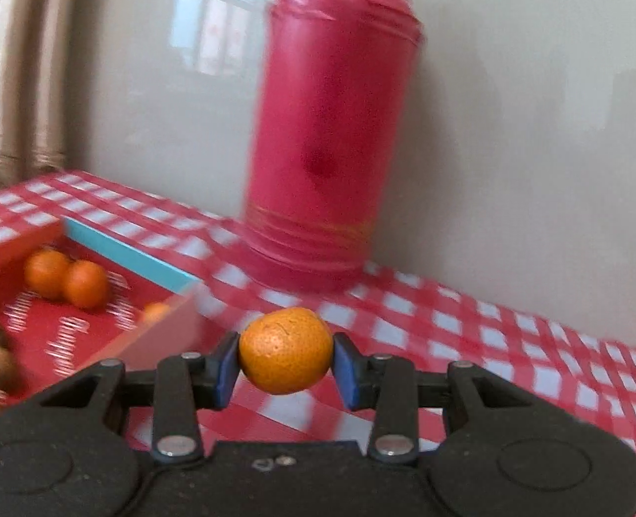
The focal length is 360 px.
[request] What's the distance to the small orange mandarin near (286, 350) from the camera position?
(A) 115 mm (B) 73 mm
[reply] (A)
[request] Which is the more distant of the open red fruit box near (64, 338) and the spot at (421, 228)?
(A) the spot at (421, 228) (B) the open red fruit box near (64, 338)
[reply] (A)
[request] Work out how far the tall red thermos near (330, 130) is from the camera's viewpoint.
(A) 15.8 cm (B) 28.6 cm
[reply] (B)
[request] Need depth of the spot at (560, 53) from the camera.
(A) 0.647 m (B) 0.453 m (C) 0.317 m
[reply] (C)
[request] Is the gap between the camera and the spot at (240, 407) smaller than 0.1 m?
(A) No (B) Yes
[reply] (A)
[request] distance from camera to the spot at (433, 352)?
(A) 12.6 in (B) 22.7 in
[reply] (A)
